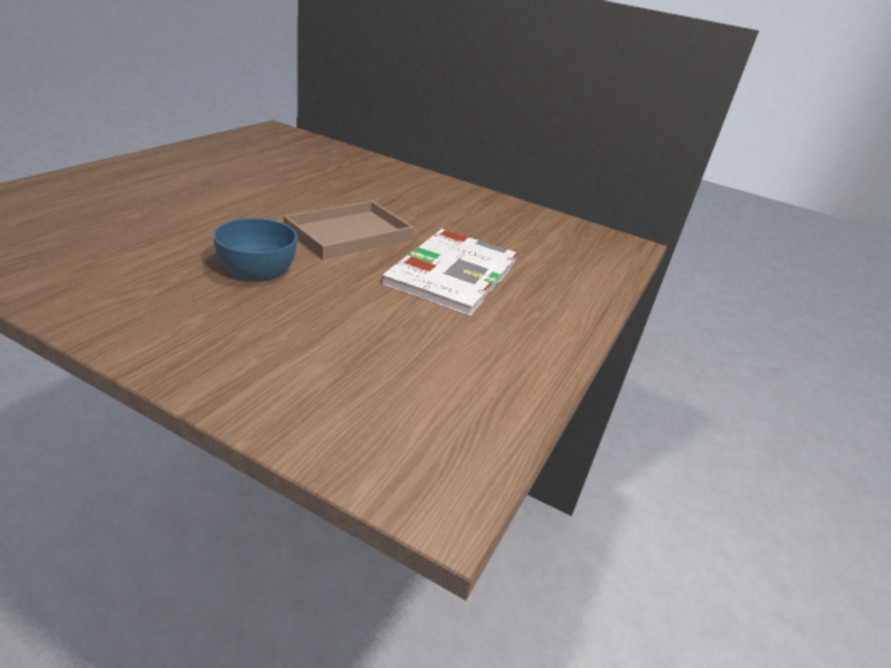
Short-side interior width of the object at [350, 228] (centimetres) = 11.7 cm
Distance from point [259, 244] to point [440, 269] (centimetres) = 28.1 cm
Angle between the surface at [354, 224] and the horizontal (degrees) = 0°
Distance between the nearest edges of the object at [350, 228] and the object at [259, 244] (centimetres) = 4.5 cm
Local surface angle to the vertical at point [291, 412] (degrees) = 90°
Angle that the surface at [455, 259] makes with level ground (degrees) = 0°
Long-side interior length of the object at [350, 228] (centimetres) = 17.2 cm
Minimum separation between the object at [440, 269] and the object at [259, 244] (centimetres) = 13.1 cm
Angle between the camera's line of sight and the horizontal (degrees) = 33°
